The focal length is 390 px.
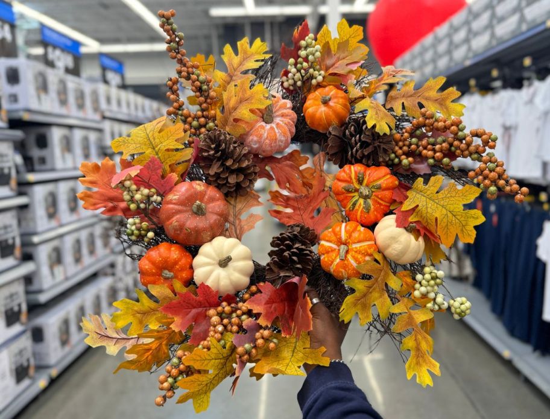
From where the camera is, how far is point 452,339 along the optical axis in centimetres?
279

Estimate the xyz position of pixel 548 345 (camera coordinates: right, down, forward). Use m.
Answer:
(1.57, 0.78, 2.25)

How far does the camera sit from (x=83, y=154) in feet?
9.11

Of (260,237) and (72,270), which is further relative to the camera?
(260,237)

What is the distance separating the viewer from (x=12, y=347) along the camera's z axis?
6.63 feet

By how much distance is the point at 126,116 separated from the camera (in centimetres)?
358

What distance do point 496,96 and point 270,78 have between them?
2.59 metres

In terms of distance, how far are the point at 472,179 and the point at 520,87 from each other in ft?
9.32

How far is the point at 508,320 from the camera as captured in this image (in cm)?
255

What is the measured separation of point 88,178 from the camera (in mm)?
685

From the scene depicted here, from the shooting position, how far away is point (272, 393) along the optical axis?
90.3 inches

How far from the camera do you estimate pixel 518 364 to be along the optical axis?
224cm

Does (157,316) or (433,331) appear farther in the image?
(433,331)

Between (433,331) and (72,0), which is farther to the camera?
(72,0)

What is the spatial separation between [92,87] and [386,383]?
2872 mm

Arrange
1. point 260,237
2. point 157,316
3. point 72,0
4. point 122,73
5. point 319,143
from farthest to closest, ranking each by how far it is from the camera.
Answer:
1. point 72,0
2. point 260,237
3. point 122,73
4. point 319,143
5. point 157,316

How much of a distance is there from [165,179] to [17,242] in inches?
73.7

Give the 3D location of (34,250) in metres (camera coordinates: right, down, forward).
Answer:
(-1.39, 0.24, 2.26)

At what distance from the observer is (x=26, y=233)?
2.25m

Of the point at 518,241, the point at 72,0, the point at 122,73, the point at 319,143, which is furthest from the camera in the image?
the point at 72,0

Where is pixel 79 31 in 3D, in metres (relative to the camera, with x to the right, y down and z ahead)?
(-4.81, -4.37, 9.64)

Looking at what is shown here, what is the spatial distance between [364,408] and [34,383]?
224 cm

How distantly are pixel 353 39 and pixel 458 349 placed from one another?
2.54 meters
